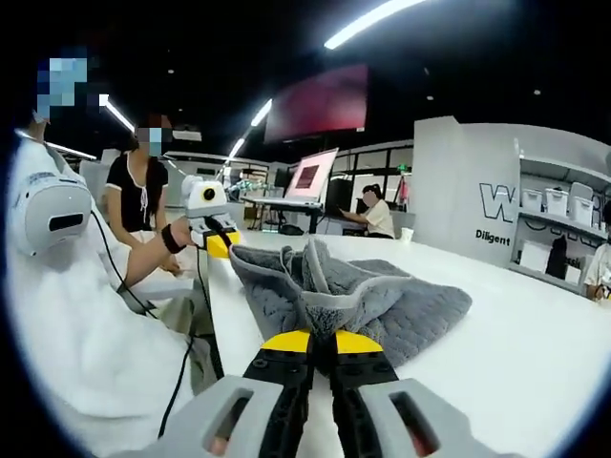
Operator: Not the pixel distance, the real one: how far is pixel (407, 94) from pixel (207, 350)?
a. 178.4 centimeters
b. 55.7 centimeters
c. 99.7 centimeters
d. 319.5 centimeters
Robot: d. 319.5 centimeters
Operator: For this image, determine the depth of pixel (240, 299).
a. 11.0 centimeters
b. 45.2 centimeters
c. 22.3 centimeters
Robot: c. 22.3 centimeters
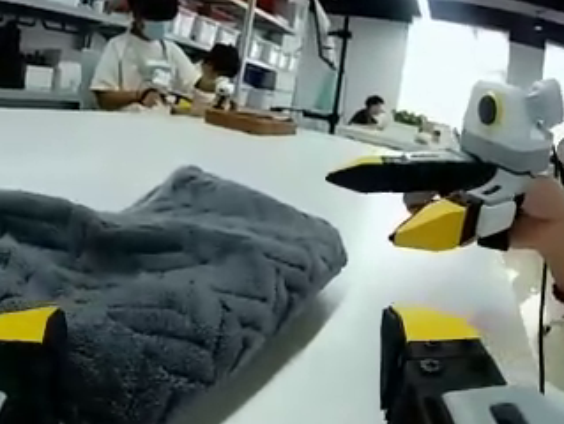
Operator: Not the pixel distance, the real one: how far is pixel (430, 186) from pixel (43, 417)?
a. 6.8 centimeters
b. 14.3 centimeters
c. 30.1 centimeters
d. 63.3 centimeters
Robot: c. 30.1 centimeters
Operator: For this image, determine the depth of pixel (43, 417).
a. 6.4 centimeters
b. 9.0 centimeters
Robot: a. 6.4 centimeters
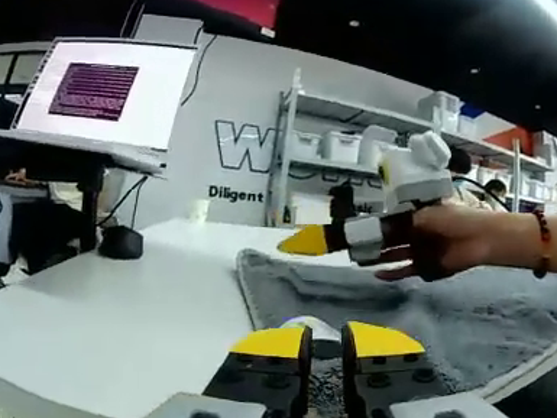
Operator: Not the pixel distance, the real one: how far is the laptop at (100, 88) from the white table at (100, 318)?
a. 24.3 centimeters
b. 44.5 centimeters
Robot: b. 44.5 centimeters
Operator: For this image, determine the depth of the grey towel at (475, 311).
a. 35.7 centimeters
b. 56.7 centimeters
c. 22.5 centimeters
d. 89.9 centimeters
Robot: c. 22.5 centimeters
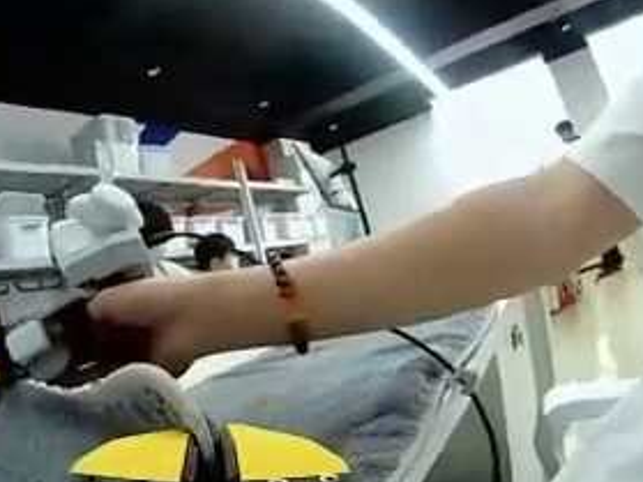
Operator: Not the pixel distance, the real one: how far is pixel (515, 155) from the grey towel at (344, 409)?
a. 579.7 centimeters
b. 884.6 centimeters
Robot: a. 579.7 centimeters
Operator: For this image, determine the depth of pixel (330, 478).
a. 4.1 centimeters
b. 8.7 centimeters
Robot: b. 8.7 centimeters
